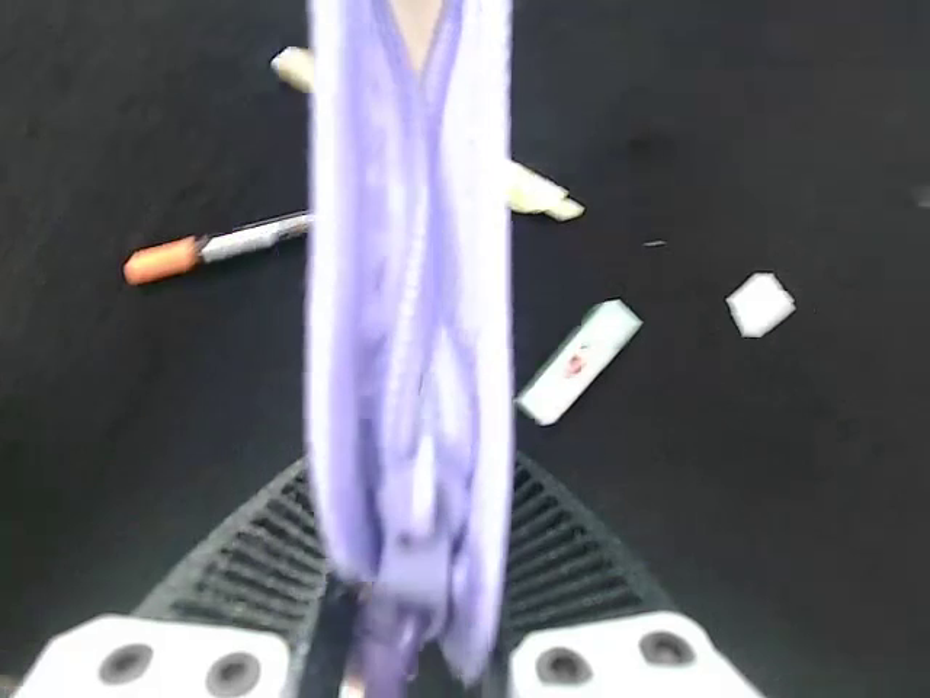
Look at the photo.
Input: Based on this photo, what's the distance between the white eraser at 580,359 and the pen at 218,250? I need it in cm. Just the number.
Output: 16.5
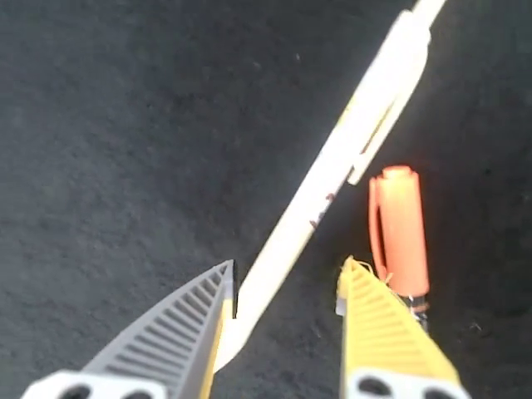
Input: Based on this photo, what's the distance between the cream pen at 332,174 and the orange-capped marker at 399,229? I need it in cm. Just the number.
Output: 3.0
